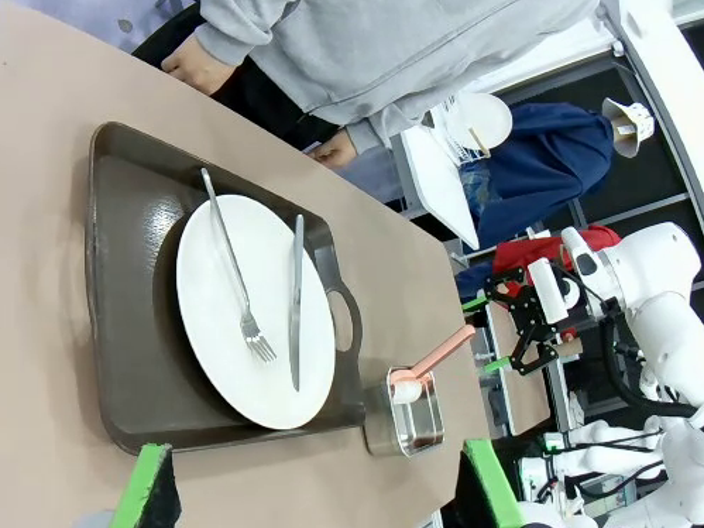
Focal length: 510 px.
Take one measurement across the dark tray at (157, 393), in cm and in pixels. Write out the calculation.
True size ≈ 28.0 cm
Edges: (208, 163), (239, 442)
Apparent size = √((239 − 208)² + (442 − 163)²) = 281 px
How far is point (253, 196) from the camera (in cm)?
57.9
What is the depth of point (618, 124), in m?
1.767
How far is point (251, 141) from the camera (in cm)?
64.7
